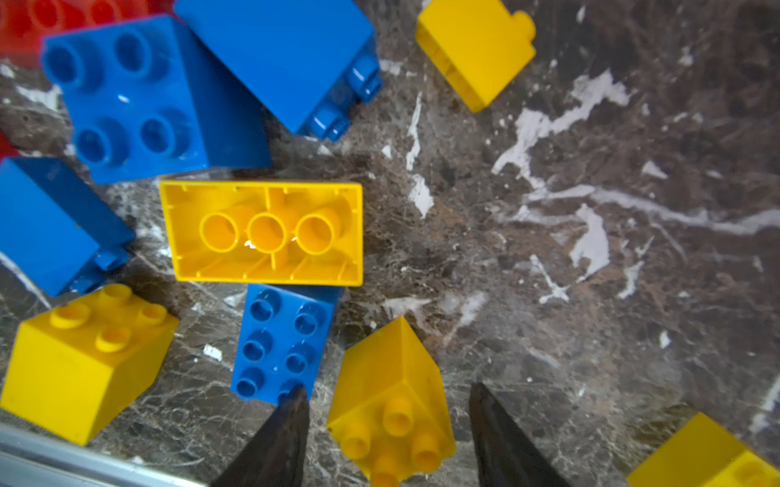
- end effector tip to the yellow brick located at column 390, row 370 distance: 1.2 centimetres.
